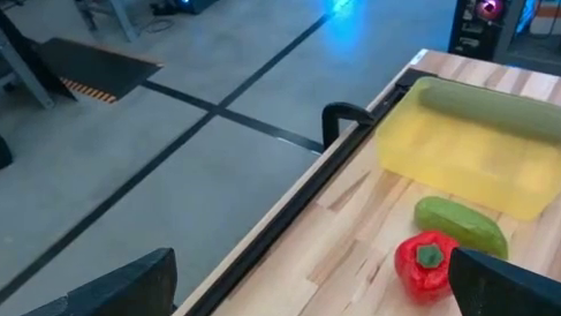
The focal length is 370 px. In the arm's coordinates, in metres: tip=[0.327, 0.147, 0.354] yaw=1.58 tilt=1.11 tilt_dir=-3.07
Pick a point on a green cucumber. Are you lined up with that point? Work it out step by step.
Green cucumber: at (442, 215)
Going straight down, the gripper lands: below the image
Error right in the image ≈ 0.169 m
Error up in the image ≈ 0.267 m
Image right, in the arm's axes = (cos(yaw), sin(yaw)) = (cos(1.58), sin(1.58)) = (-0.009, 1.000)
Image up, in the arm's axes = (-sin(yaw), cos(yaw)) = (-1.000, -0.009)
Move = error right × image right + error up × image up = 0.169 × (-0.009, 1.000) + 0.267 × (-1.000, -0.009) = (-0.269, 0.167) m
Goal = tip + move = (0.327, 0.147) + (-0.269, 0.167) = (0.058, 0.314) m
Length of the move = √((-0.269)² + 0.167²) = 0.317 m
Lined up (within 0.02 m)? 0.317 ≥ 0.02, so no
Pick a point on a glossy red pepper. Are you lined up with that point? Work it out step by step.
Glossy red pepper: at (425, 250)
Going straight down, the gripper lands: below the image
Error right in the image ≈ 0.123 m
Error up in the image ≈ 0.192 m
Image right, in the arm's axes = (cos(yaw), sin(yaw)) = (cos(1.58), sin(1.58)) = (-0.009, 1.000)
Image up, in the arm's axes = (-sin(yaw), cos(yaw)) = (-1.000, -0.009)
Move = error right × image right + error up × image up = 0.123 × (-0.009, 1.000) + 0.192 × (-1.000, -0.009) = (-0.193, 0.121) m
Goal = tip + move = (0.327, 0.147) + (-0.193, 0.121) = (0.134, 0.268) m
Length of the move = √((-0.193)² + 0.121²) = 0.228 m
Lined up (within 0.02 m)? 0.228 ≥ 0.02, so no
